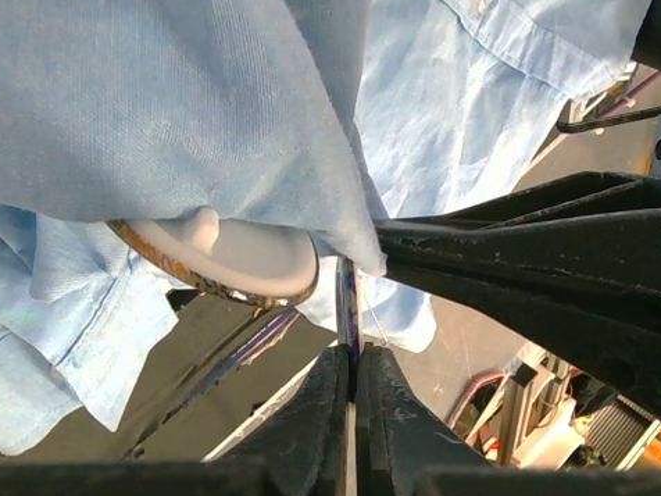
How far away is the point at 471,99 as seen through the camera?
36.6cm

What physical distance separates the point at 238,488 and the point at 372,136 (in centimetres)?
29.1

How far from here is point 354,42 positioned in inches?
6.77

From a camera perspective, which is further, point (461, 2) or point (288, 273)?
point (461, 2)

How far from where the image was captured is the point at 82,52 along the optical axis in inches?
3.73

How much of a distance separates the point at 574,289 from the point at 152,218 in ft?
0.296

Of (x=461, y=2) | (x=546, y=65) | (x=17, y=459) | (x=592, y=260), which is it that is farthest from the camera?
(x=546, y=65)

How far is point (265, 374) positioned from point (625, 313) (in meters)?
0.274

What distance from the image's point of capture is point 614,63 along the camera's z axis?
1.322ft

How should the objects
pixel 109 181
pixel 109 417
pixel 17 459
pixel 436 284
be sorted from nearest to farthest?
pixel 109 181 → pixel 436 284 → pixel 109 417 → pixel 17 459

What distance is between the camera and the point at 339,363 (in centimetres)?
12.4

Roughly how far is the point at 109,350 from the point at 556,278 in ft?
0.600

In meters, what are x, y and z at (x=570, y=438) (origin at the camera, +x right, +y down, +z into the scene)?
(0.406, 0.322, 0.967)

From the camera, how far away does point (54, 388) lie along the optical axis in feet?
0.835

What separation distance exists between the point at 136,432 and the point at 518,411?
644mm

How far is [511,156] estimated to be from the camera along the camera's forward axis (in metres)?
0.397

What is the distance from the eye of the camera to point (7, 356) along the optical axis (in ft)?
0.764

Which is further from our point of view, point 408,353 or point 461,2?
point 408,353

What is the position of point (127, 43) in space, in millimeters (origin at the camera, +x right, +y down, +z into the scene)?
(-32, -32, 97)

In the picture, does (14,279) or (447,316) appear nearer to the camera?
(14,279)

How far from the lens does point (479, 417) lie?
731mm

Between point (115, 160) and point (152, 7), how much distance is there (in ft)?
0.081

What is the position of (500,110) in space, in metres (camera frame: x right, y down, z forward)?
(0.108, -0.087, 0.378)
